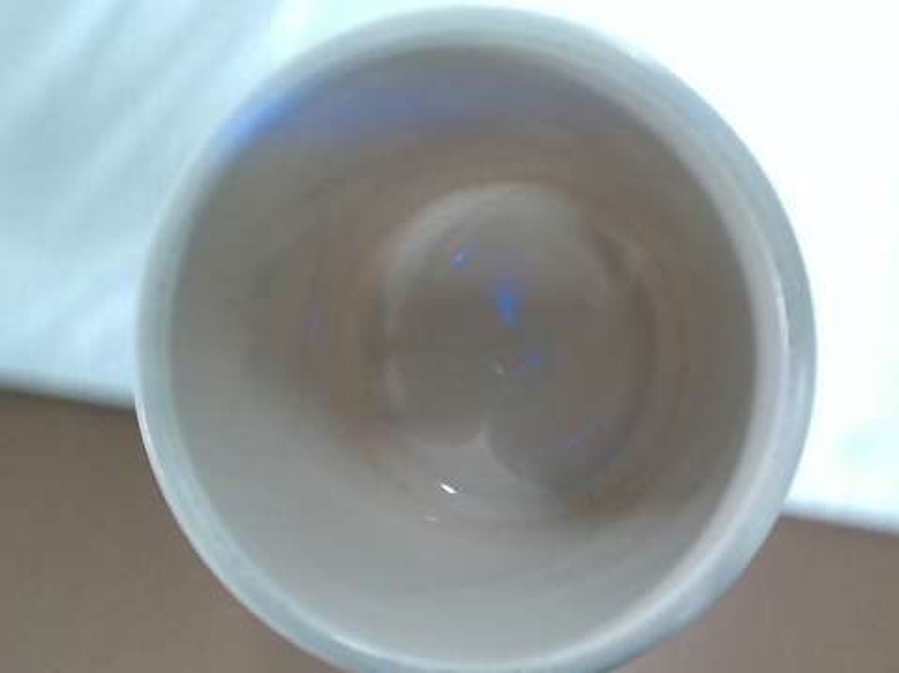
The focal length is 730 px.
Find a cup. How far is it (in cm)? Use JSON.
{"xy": [475, 362], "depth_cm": 18.8}
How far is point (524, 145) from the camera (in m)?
0.155
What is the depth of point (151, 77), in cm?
22.8
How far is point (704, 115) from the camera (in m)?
0.196
